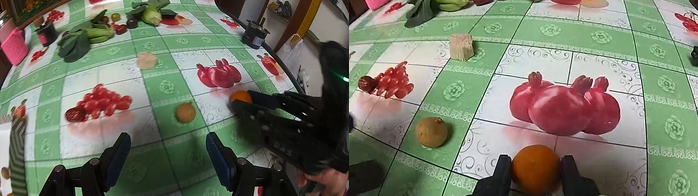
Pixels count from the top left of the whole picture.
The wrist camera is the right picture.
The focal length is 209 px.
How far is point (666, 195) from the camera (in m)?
0.11
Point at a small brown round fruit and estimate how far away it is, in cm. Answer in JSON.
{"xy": [431, 132], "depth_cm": 13.7}
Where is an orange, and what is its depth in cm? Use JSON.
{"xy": [536, 173], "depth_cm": 10.7}
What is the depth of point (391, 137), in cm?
15.4
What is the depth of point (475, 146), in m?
0.15
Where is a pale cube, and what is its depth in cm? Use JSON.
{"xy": [461, 47], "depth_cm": 19.1}
